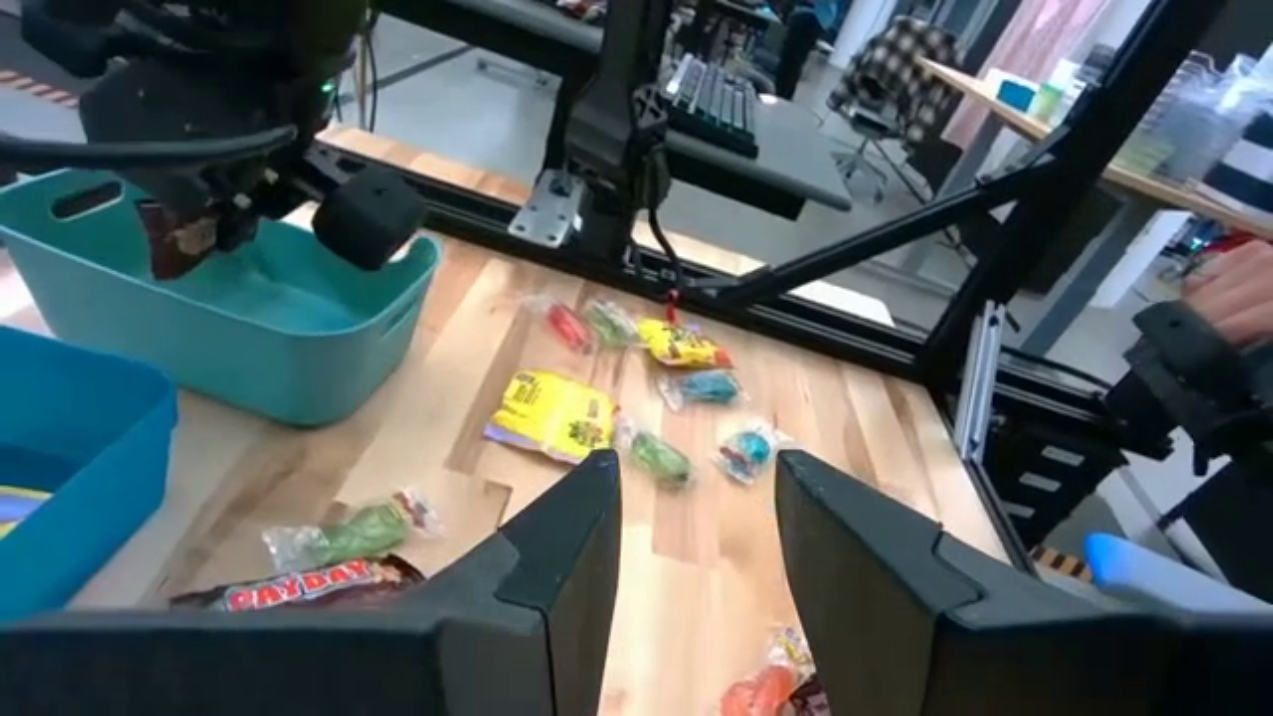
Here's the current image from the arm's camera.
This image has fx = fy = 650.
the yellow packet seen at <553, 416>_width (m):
0.076
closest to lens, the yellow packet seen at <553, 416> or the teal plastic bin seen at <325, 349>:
teal plastic bin
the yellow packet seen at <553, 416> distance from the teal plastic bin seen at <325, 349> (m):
0.154
